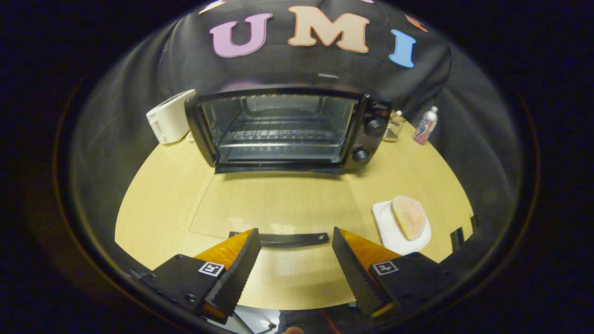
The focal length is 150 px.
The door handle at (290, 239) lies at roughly 19.7 cm from the camera.
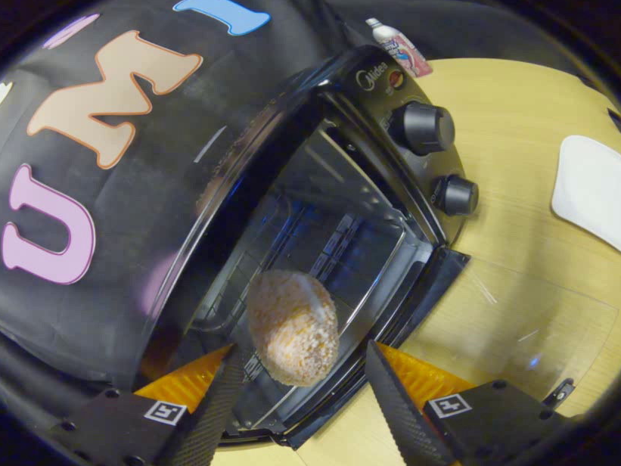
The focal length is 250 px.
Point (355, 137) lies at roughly 11.0 cm from the camera.
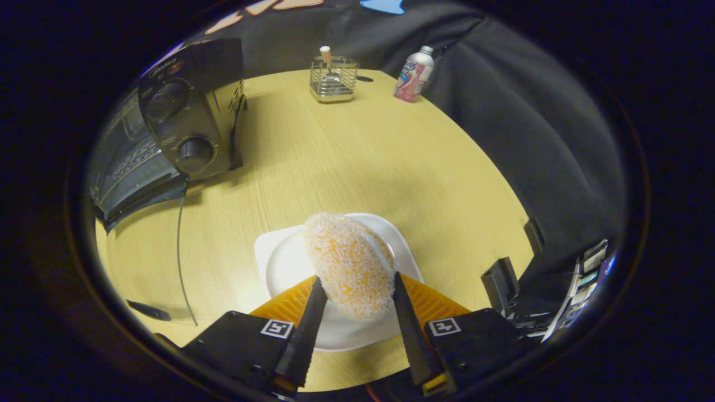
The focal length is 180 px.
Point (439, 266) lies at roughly 19.4 cm from the camera.
